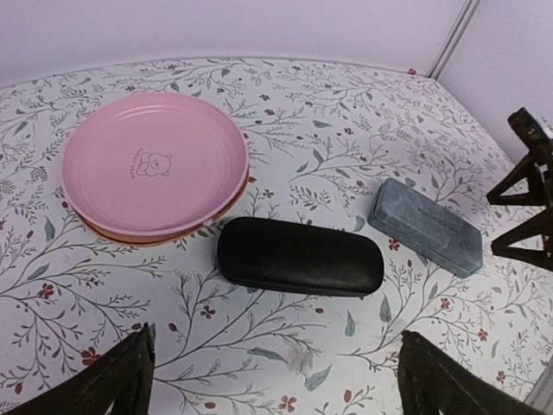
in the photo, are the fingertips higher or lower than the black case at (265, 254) The fingertips are lower in the photo.
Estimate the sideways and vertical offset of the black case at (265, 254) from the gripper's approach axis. You'd move 0.008 m left and 0.058 m down.
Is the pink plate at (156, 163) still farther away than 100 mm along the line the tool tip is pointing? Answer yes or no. Yes
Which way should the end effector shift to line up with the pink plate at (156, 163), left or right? The answer is left.
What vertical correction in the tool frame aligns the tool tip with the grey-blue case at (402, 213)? It's 0.057 m down.
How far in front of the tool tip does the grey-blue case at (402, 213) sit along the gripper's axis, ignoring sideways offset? The grey-blue case at (402, 213) is 0.213 m ahead.
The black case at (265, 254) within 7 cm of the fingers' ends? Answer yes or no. No
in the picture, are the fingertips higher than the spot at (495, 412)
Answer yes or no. Yes.
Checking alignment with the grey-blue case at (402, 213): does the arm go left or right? Right, no doubt.
